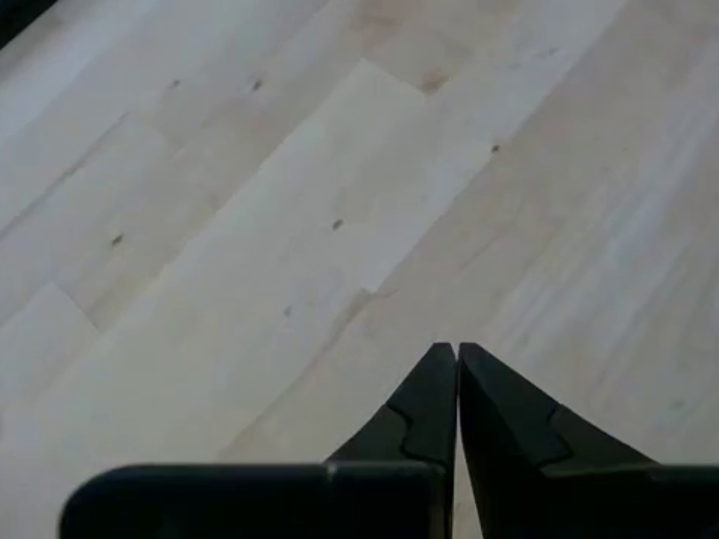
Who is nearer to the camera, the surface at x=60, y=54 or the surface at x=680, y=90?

the surface at x=680, y=90

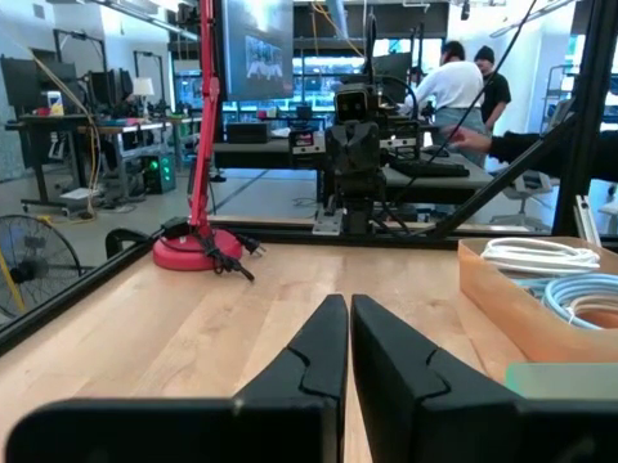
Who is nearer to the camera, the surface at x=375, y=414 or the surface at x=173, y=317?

the surface at x=375, y=414

